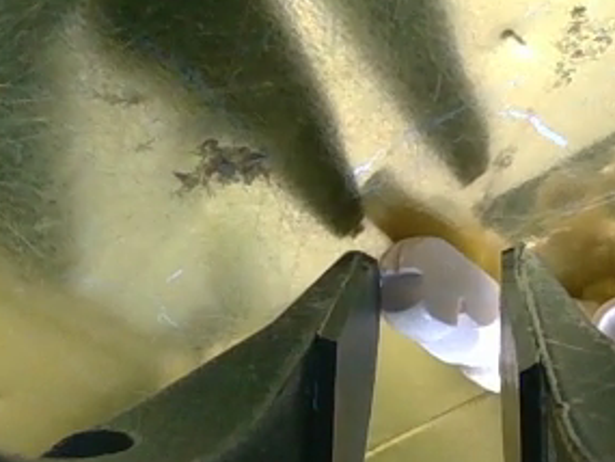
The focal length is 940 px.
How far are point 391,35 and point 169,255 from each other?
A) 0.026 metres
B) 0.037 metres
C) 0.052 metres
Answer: C
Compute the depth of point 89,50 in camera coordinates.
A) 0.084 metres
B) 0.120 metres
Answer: B
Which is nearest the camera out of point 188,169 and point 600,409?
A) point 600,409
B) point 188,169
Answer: A
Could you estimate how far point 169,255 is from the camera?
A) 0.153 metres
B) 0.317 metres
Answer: A
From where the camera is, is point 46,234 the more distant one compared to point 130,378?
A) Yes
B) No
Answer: B
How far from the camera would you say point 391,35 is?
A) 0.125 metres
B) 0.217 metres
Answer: A
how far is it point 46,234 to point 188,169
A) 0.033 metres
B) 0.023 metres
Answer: B
